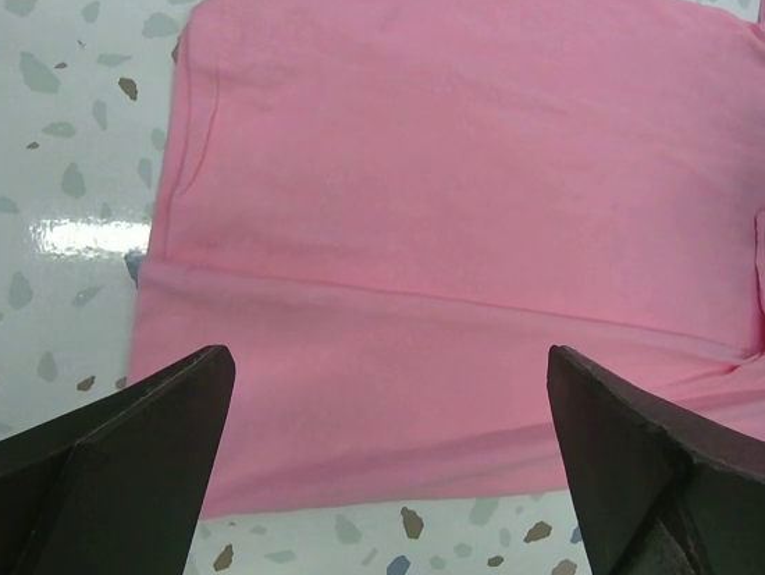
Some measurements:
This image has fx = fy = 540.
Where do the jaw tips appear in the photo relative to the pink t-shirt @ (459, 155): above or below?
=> The jaw tips appear below the pink t-shirt @ (459, 155) in the photo.
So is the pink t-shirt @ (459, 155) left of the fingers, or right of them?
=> The pink t-shirt @ (459, 155)? right.
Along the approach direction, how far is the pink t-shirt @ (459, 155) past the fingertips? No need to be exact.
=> Close to 0.19 m.
